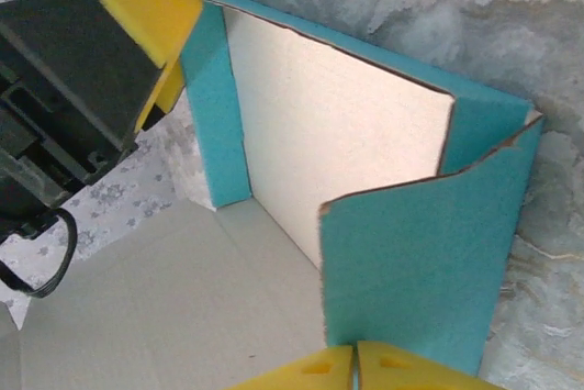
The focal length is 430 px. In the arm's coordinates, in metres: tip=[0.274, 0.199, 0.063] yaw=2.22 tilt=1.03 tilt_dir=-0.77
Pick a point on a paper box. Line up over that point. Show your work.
Paper box: at (384, 164)
Where the gripper would land: (432, 320)
Gap right in the image ≈ -0.050 m
Gap up in the image ≈ 0.015 m
Image right, in the arm's axes = (cos(yaw), sin(yaw)) = (cos(2.22), sin(2.22)) = (-0.605, 0.797)
Image up, in the arm's axes = (-sin(yaw), cos(yaw)) = (-0.797, -0.605)
Move = gap right · image right + gap up · image up = -0.050 · (-0.605, 0.797) + 0.015 · (-0.797, -0.605) = (0.018, -0.049) m
Target = tip + move = (0.274, 0.199) + (0.018, -0.049) = (0.292, 0.150) m
Length of the move = √(0.018² + (-0.049)²) = 0.052 m
Lined up before the move (within 0.02 m)? 0.052 ≥ 0.02, so no
